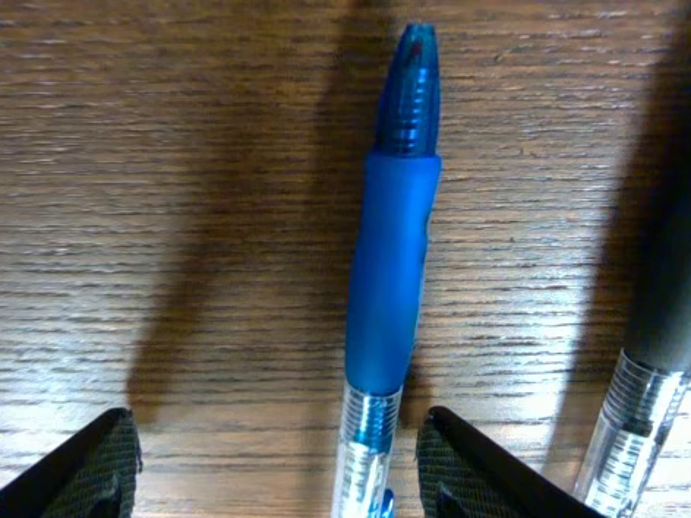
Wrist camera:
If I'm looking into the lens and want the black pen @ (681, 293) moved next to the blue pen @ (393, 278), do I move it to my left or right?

right

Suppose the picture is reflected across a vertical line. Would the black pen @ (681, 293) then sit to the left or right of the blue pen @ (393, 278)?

left

